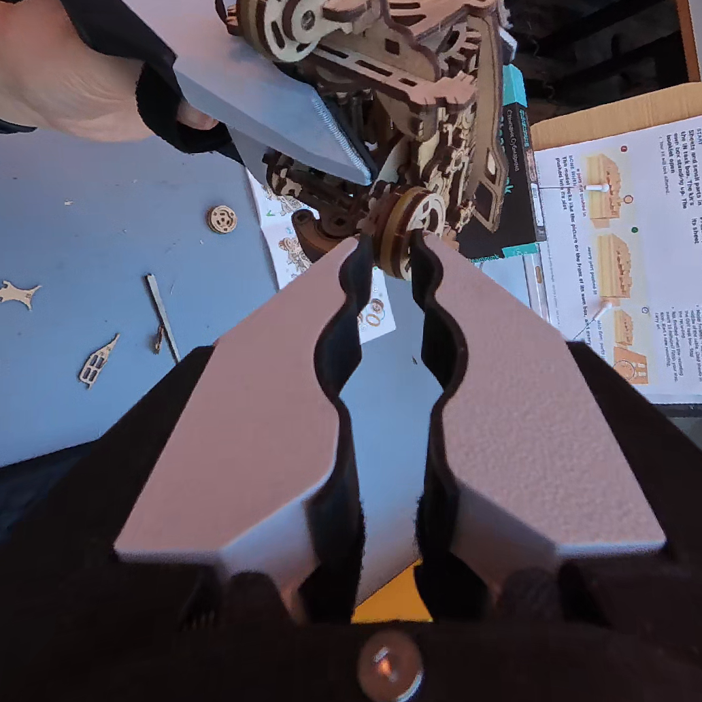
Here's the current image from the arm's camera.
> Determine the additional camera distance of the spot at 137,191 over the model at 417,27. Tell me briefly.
About 361 millimeters.
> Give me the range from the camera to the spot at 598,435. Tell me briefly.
77 millimeters from the camera.
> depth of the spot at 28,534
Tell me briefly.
The depth is 73 millimeters.
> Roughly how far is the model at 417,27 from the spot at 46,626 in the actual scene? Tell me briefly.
roughly 129 millimeters
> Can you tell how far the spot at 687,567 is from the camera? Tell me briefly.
62 millimeters, roughly.
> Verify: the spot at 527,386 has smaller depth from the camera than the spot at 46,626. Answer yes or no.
No.
